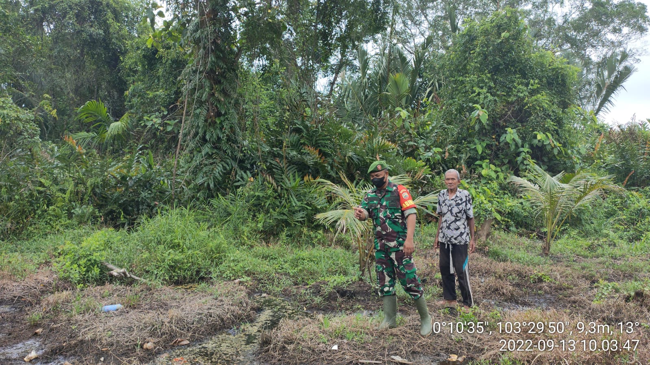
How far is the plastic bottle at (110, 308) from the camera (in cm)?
449.2
